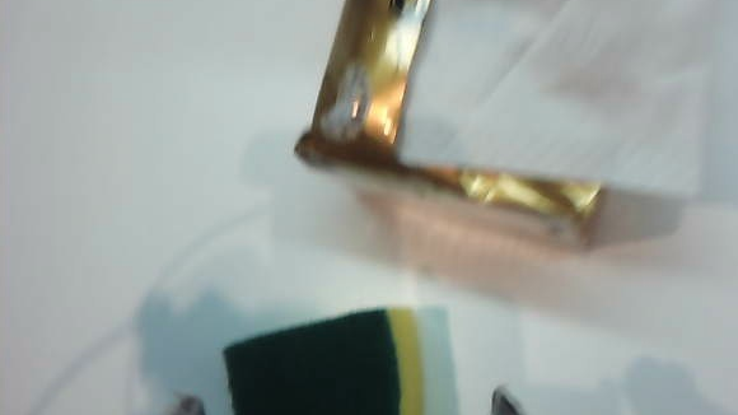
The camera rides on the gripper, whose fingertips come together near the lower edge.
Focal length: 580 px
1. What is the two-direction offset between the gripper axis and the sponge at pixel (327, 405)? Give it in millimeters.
left: 20 millimeters, down: 95 millimeters
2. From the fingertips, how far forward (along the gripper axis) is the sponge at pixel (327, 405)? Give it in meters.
0.069 meters
